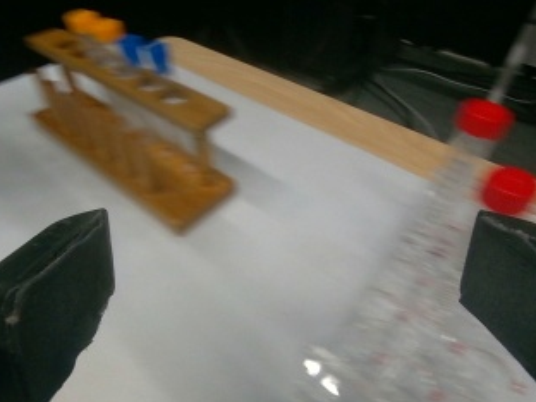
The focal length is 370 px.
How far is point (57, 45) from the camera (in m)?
0.351
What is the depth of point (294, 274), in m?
0.271
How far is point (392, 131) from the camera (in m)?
0.429
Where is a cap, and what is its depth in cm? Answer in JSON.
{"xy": [485, 119], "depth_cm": 18.4}
